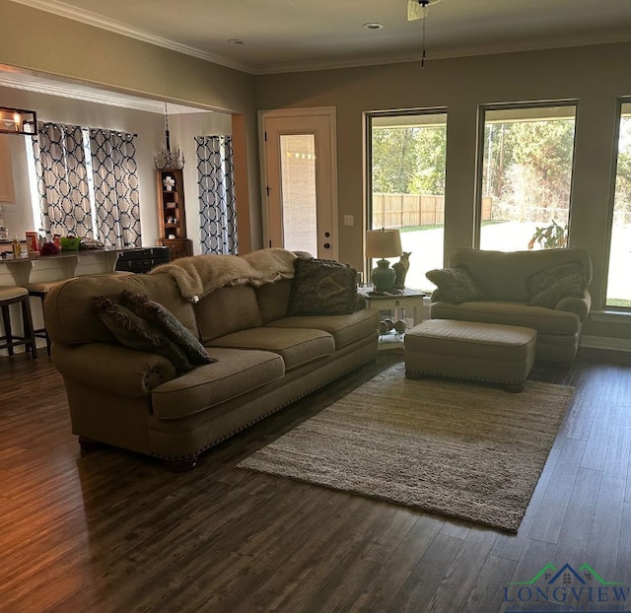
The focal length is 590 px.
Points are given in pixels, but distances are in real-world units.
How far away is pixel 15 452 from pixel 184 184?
6462 mm

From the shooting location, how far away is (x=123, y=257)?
25.4 ft

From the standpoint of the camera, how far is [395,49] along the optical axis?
19.5 feet

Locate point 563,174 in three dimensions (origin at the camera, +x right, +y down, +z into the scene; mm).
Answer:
(2468, -1310, 5859)

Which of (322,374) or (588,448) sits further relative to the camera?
(322,374)

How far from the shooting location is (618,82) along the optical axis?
211 inches

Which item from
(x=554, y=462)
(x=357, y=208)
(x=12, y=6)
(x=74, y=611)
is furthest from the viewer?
(x=357, y=208)

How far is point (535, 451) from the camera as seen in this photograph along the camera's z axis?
10.8 ft

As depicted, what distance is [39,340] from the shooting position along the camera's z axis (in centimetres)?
615

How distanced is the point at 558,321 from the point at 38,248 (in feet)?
16.9

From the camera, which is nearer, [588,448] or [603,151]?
[588,448]

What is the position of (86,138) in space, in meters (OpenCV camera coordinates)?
(-3.09, -2.27, 7.93)

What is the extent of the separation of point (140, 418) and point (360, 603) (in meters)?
1.62

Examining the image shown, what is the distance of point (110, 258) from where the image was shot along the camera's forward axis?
677 cm

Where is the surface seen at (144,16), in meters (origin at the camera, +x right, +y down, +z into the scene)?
(-1.35, -2.28, 4.63)

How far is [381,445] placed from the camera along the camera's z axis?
339cm

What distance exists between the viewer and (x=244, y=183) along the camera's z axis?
22.5ft

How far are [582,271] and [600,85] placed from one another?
1.76m

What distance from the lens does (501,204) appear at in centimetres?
617

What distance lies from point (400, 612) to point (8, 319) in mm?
4773

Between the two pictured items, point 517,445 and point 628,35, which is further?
point 628,35

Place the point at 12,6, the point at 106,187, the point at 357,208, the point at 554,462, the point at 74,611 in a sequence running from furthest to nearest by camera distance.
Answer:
the point at 106,187
the point at 357,208
the point at 12,6
the point at 554,462
the point at 74,611

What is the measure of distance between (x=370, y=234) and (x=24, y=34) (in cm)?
309
